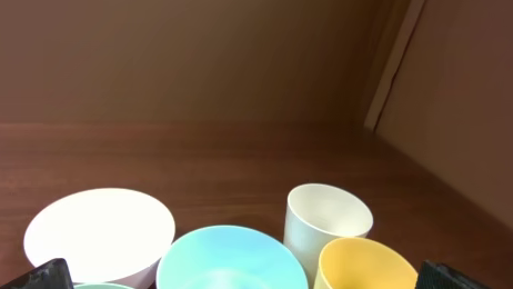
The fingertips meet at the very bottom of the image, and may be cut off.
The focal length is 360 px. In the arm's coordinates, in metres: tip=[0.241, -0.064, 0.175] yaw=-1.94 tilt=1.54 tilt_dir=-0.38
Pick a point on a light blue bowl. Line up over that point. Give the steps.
Light blue bowl: at (232, 285)
Going straight down, the gripper lands: below the image
Error right in the image ~ 0.010 m
Error up in the image ~ 0.171 m
Image right, in the arm's axes = (cos(yaw), sin(yaw)) = (cos(-1.94), sin(-1.94)) = (-0.361, -0.933)
Image up, in the arm's axes = (-sin(yaw), cos(yaw)) = (0.933, -0.361)
Move = error right * image right + error up * image up = 0.010 * (-0.361, -0.933) + 0.171 * (0.933, -0.361) = (0.156, -0.071) m
Target = tip + move = (0.241, -0.064) + (0.156, -0.071) = (0.397, -0.135) m
Length of the move = sqrt(0.156**2 + (-0.071)**2) = 0.171 m
Already lined up (within 0.02 m)? 0.171 >= 0.02, so no
